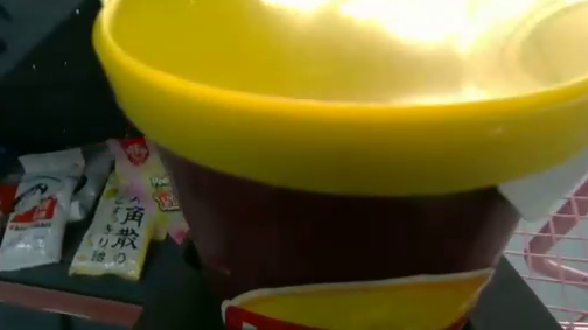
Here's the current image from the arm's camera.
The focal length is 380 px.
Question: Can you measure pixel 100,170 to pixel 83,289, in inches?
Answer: About 9.0 in.

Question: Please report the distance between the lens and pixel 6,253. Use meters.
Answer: It's about 0.630 m away.

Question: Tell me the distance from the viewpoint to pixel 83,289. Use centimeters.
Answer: Maybe 56.0 cm.

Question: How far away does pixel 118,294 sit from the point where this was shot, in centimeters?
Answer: Maybe 53.8 cm.

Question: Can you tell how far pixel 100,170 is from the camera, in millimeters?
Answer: 703 mm or so.

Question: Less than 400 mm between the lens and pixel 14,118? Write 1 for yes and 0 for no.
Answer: 0

